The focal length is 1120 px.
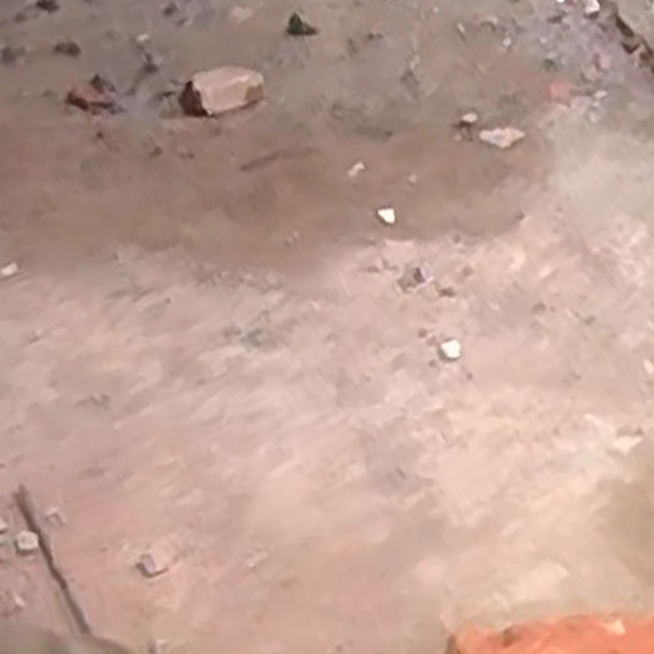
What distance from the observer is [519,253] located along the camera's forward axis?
140.0cm

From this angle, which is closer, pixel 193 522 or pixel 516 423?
pixel 193 522

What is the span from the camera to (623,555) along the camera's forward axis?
3.441 feet

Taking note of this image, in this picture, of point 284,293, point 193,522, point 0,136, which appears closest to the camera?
point 193,522

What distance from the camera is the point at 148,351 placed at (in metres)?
1.21

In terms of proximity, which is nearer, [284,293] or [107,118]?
[284,293]

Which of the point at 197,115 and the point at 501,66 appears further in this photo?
the point at 501,66

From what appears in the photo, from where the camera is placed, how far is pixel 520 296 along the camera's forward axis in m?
1.34

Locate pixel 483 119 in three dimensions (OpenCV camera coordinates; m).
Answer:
(0.227, -0.300, 1.605)

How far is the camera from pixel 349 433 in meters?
1.15

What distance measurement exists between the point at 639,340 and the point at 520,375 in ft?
0.52

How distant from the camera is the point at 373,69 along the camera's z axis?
171.6 cm

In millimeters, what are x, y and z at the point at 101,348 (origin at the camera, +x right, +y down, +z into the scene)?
(-244, 23, 1208)

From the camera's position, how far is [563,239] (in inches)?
56.26

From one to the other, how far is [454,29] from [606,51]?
0.26 m

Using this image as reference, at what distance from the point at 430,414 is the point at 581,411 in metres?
0.16

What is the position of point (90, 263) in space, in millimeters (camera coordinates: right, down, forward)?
(-275, -73, 1289)

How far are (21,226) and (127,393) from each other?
0.29m

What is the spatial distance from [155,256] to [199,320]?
4.83 inches

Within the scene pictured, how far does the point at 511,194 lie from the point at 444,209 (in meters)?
0.11

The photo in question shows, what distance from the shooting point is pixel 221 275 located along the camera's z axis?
130.4 cm

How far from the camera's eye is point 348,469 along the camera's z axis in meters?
1.11

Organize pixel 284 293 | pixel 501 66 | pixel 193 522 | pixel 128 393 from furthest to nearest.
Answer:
pixel 501 66 > pixel 284 293 > pixel 128 393 > pixel 193 522
